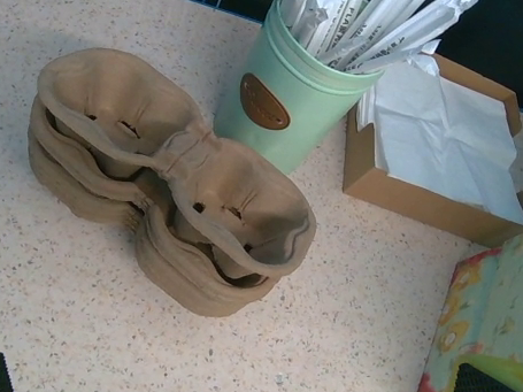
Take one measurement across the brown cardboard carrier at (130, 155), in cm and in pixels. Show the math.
True size ≈ 19.9 cm
Opposite edges: (38, 78), (278, 278)
Size in pixels = √((278 - 38)² + (278 - 78)²) = 312 px
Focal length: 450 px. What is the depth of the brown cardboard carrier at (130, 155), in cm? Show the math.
Depth = focal length · true size / size in pixels = 450 · 19.9 / 312 = 28.7 cm
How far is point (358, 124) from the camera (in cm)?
49.2
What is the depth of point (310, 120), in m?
0.38
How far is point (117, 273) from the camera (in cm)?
37.3
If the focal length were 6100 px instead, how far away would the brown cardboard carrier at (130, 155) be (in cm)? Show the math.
Depth = focal length · true size / size in pixels = 6100 · 19.9 / 312 = 389.1 cm
